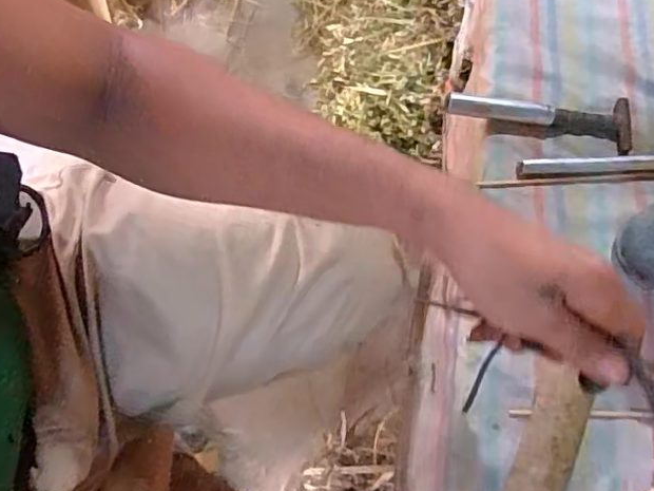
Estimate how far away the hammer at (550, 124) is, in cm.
51.7
